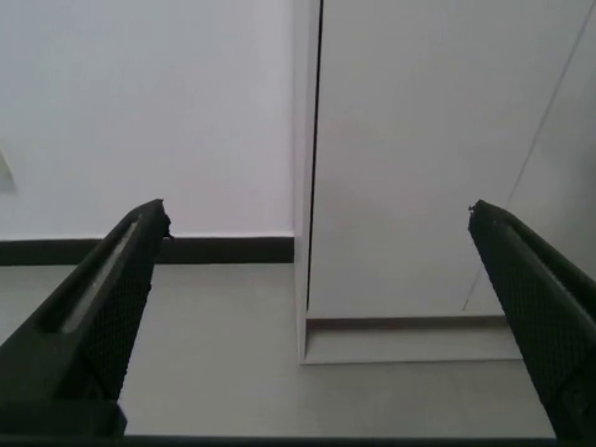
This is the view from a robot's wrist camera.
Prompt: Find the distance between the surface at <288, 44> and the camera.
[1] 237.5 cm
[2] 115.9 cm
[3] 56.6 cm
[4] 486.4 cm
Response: [3] 56.6 cm

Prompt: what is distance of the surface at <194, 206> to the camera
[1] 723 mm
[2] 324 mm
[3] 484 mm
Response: [1] 723 mm

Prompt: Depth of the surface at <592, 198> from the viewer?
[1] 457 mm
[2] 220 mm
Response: [1] 457 mm

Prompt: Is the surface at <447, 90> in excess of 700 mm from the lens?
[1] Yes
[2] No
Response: [2] No

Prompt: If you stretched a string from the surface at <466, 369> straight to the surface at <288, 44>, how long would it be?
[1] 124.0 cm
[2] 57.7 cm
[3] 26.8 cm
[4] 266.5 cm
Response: [2] 57.7 cm

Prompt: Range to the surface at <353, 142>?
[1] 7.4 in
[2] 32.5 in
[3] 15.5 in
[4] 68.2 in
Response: [3] 15.5 in

